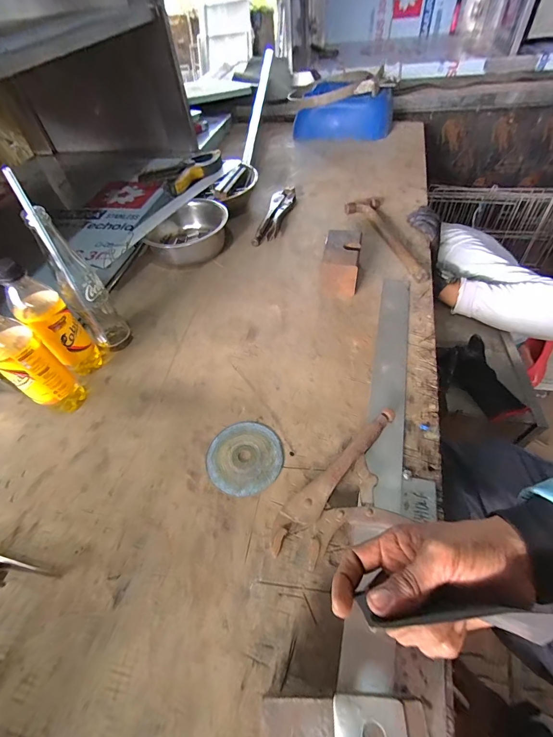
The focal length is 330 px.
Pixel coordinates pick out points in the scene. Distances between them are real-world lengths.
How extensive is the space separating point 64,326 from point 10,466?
0.195m

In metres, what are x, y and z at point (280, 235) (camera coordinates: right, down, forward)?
(0.008, -0.291, 0.720)

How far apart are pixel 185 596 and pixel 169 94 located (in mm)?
1083

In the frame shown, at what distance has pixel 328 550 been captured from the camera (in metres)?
0.347

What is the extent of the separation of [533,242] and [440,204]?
439 mm

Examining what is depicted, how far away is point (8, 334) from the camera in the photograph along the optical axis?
40.6cm

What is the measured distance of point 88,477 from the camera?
0.416 metres

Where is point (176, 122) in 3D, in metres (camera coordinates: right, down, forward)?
(-0.269, -0.666, 0.888)

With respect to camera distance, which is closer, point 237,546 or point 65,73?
point 237,546

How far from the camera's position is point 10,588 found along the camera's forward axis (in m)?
0.339

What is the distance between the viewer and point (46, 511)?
0.392 meters

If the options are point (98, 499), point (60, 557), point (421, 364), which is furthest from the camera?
point (421, 364)

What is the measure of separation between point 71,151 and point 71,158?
0.050 meters

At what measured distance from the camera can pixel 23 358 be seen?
0.382 m

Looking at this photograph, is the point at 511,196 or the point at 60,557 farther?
the point at 511,196

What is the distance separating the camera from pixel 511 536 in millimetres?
251

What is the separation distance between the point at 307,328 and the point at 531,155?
4.231 feet

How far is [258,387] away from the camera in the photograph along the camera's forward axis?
18.88 inches

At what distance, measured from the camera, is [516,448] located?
1.404 feet

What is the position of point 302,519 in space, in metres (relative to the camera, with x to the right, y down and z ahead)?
(0.028, 0.162, 0.354)

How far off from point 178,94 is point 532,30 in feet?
3.832

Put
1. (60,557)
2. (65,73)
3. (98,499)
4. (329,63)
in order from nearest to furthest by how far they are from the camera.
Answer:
(60,557) < (98,499) < (65,73) < (329,63)
